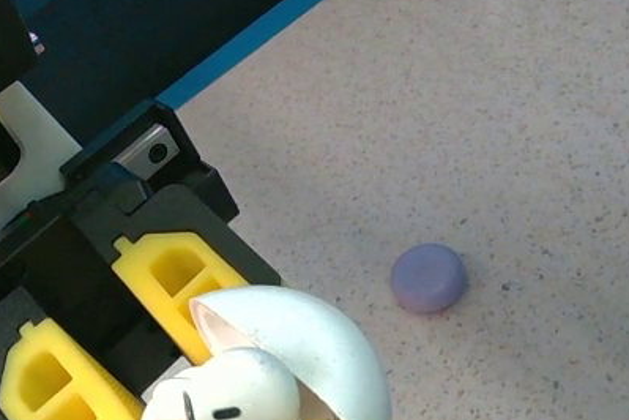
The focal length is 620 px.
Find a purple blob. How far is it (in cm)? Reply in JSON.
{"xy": [429, 272], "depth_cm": 40.6}
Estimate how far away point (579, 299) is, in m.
0.367
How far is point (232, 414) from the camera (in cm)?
8.2
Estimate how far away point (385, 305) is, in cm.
43.0
